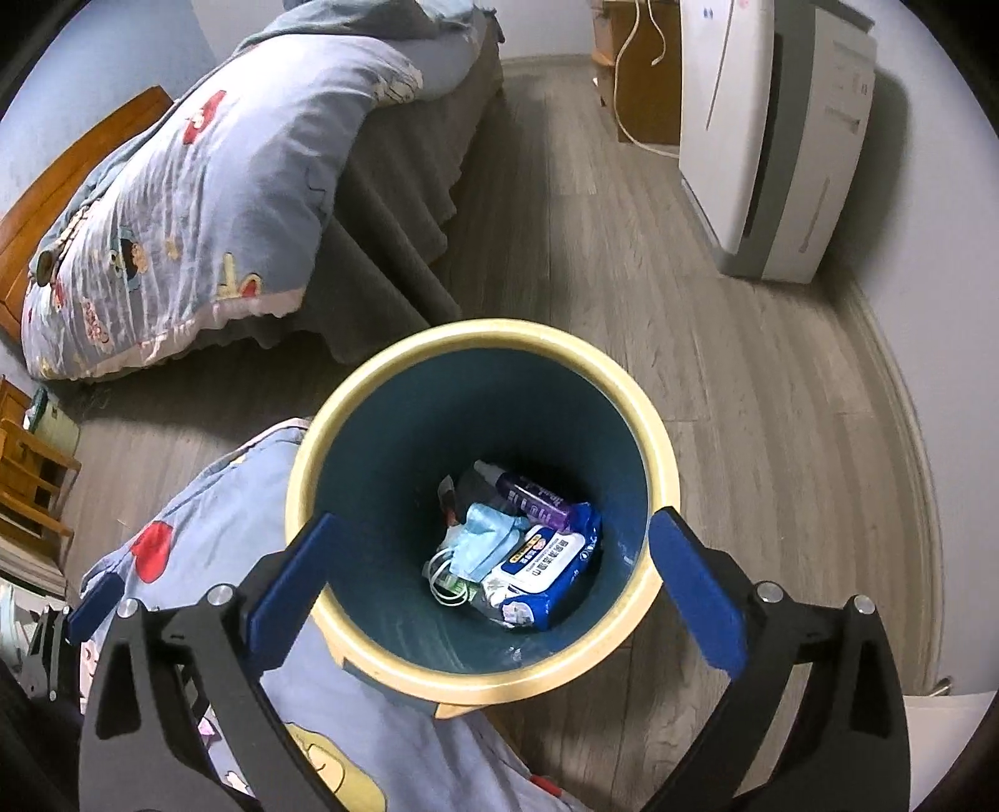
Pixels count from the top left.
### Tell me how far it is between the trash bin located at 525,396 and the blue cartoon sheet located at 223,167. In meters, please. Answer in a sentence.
From the trash bin located at 525,396 to the blue cartoon sheet located at 223,167 it is 0.330 m.

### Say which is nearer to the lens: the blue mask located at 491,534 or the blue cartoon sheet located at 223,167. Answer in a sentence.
Of the two, the blue mask located at 491,534 and the blue cartoon sheet located at 223,167, the one nearest the camera is the blue cartoon sheet.

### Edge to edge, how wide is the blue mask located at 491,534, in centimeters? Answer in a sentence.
The physical width of the blue mask located at 491,534 comes out to 5.2 cm.

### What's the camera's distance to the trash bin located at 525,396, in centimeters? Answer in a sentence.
The trash bin located at 525,396 sits 32.0 cm from the camera.

